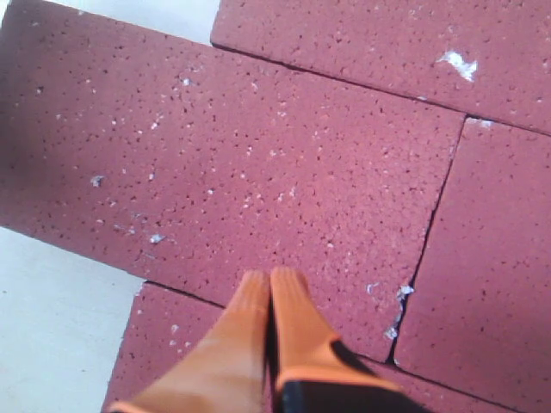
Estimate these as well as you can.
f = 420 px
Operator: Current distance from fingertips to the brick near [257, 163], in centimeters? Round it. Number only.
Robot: 10
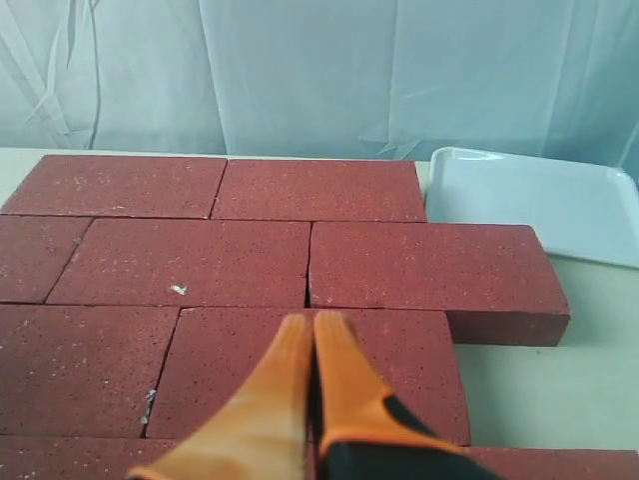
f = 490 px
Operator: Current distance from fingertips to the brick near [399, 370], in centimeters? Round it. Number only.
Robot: 30
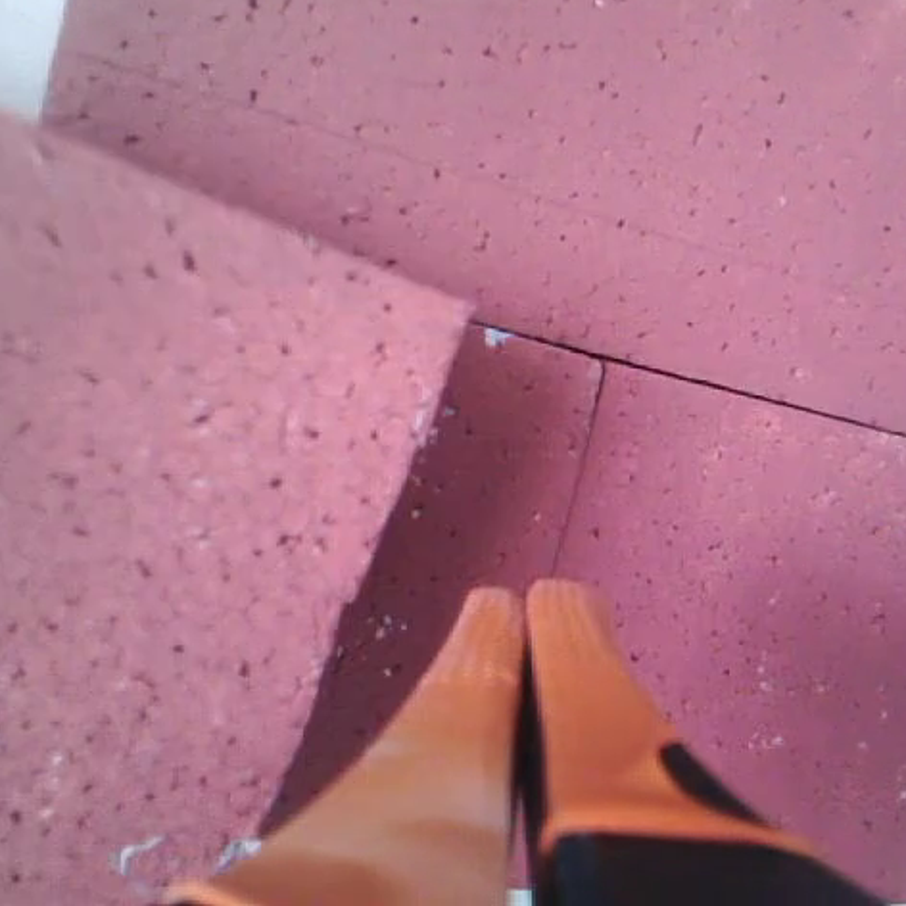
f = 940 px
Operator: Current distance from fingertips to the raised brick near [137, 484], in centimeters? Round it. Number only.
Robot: 6
